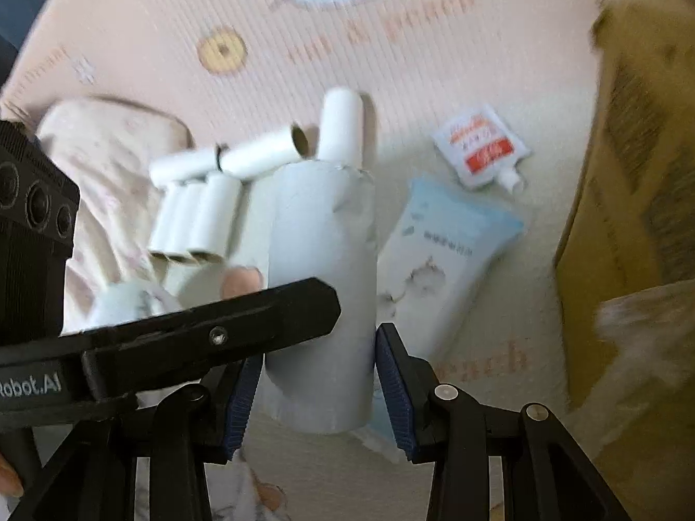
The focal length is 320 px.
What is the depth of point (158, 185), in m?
0.38
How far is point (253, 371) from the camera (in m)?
0.10
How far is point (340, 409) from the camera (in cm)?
10.3
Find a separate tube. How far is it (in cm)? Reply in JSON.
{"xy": [216, 213], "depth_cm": 33.0}
